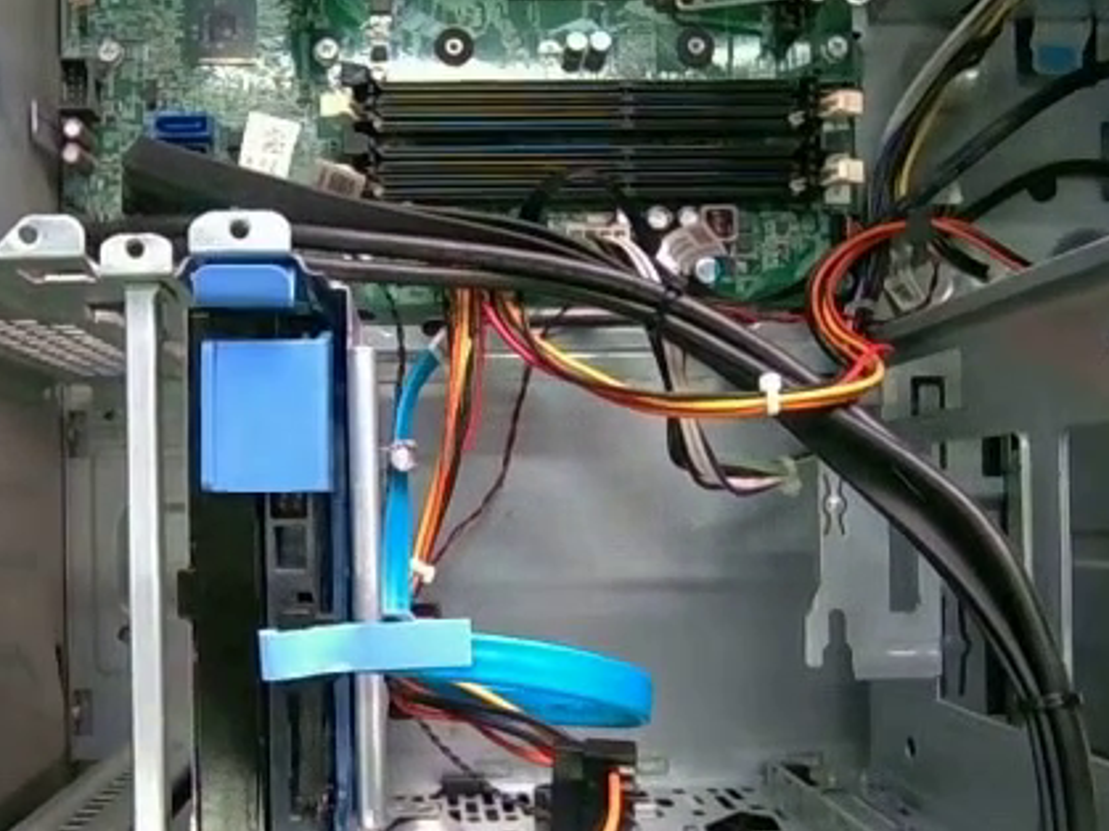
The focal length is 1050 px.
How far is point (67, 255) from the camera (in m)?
0.180
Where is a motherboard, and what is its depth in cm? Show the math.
Location: (430, 30)
Edge pixels: (62, 80), (853, 80)
Apparent span = 853 - 62 = 791 px
Real span ≈ 24.0 cm
Depth = focal length · real span / apparent span = 1050 · 24.0 / 791 = 31.9 cm
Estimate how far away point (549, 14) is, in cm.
32.3
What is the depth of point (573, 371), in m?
0.254
